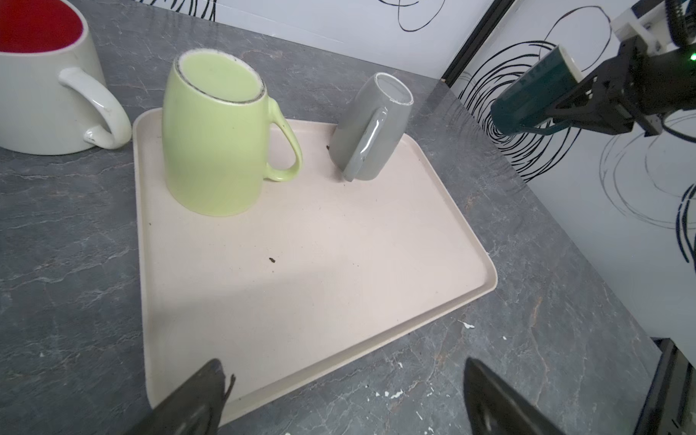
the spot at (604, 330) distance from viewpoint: 407 mm
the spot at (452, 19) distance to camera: 636 mm
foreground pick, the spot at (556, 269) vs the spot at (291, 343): the spot at (291, 343)
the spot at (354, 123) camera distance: 302 mm
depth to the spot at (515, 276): 383 mm
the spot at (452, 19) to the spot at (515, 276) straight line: 593 mm
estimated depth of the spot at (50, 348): 148 mm
